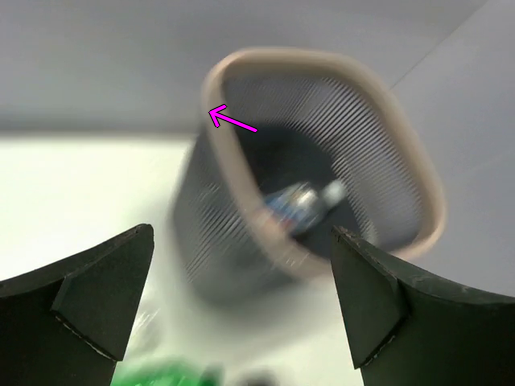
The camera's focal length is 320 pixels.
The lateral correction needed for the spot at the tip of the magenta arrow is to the left.
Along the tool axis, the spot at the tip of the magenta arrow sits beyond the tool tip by 14.8cm.
